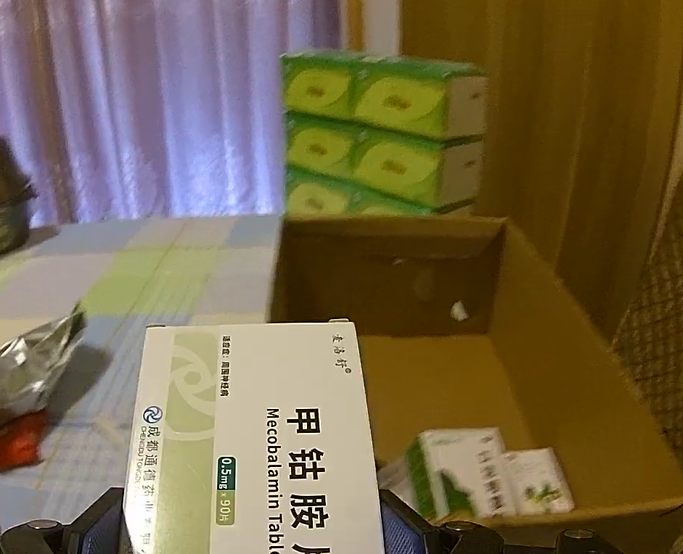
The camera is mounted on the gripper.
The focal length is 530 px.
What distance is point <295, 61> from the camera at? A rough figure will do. around 69 centimeters
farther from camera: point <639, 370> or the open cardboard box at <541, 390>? point <639, 370>
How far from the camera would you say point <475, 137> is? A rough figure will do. around 62 centimeters
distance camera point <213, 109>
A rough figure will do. around 154 centimeters
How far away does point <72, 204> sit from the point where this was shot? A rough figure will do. around 156 centimeters
